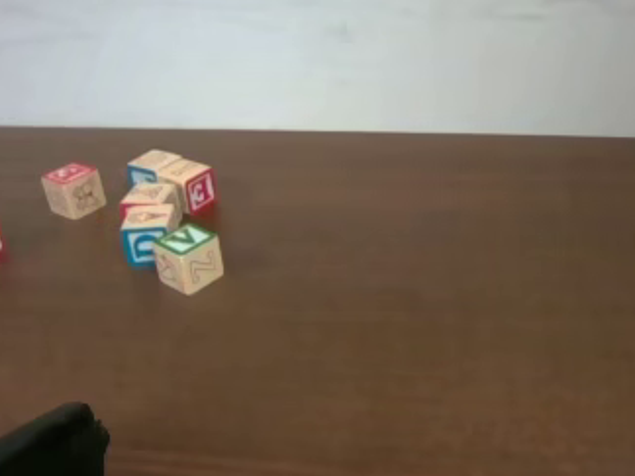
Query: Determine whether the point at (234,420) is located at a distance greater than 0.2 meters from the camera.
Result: yes
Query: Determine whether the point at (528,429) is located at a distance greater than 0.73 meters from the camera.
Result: no
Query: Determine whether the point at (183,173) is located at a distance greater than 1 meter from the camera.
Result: no
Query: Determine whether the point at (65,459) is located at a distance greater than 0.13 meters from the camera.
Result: no
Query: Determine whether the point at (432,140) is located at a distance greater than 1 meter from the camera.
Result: no
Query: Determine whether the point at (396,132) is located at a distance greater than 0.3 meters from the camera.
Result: yes
